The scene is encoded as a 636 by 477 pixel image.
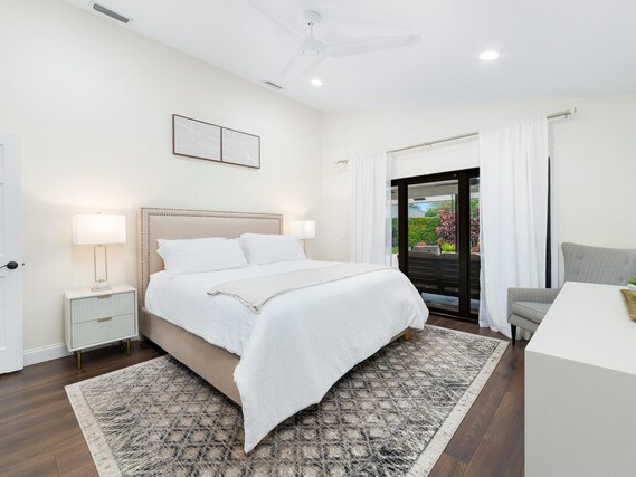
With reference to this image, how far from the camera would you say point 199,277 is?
2.84m

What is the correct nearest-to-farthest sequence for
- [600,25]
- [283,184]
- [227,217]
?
1. [600,25]
2. [227,217]
3. [283,184]

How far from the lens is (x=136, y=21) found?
3136mm

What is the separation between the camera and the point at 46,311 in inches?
115

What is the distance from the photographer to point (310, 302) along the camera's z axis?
210 cm

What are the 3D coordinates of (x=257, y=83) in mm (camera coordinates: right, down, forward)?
(-824, -2138, 4423)

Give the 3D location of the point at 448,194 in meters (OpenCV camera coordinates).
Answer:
(1.74, -0.58, 4.18)

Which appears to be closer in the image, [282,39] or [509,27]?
[509,27]

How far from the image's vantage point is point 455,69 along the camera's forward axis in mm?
3075

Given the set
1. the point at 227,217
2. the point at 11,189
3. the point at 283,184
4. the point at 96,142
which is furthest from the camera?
the point at 283,184

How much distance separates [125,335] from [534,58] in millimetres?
4350

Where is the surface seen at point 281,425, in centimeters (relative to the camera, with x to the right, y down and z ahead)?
(-22, 112, 192)

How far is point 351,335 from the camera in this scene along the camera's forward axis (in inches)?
92.7

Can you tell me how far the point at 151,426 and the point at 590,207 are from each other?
4.23m

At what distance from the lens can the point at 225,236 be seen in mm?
4041

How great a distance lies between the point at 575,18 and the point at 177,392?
3781 millimetres

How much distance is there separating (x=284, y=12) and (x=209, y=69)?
172cm

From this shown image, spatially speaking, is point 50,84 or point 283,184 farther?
point 283,184

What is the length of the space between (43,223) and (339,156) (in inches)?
151

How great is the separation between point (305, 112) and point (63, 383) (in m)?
4.50

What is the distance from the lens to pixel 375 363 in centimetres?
273

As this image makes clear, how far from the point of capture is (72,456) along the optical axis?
171cm

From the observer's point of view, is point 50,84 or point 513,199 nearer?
point 50,84
